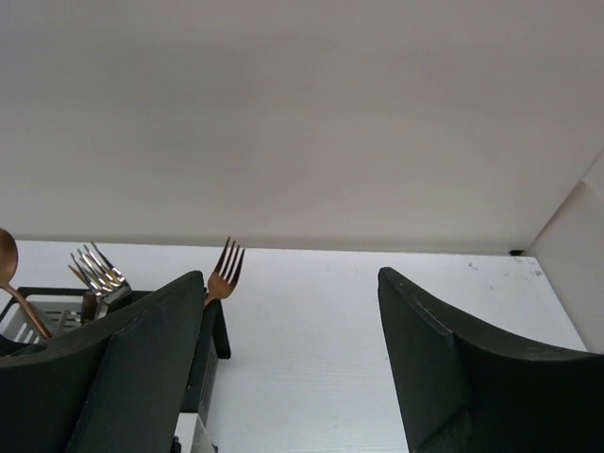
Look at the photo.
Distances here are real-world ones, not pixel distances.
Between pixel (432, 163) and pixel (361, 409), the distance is 12.0 inches.
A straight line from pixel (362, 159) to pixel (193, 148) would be 8.1 inches long.
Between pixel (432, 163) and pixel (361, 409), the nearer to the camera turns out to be pixel (361, 409).
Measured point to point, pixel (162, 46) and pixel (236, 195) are 7.9 inches apart.
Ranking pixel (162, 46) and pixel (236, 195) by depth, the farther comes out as pixel (236, 195).
